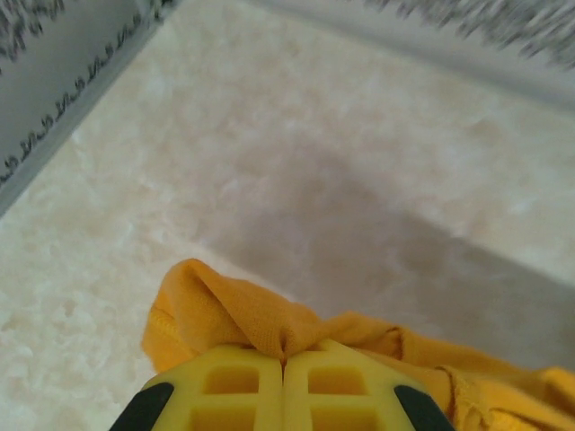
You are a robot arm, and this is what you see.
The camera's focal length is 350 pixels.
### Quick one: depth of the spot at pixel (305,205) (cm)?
About 31.3 centimeters.

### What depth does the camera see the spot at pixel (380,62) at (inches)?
About 14.5 inches.

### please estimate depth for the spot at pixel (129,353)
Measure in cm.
About 27.3 centimeters.

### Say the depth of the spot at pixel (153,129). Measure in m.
About 0.347 meters.

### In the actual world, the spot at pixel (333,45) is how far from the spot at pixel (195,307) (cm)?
About 36.5 centimeters.

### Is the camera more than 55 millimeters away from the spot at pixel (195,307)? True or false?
True.

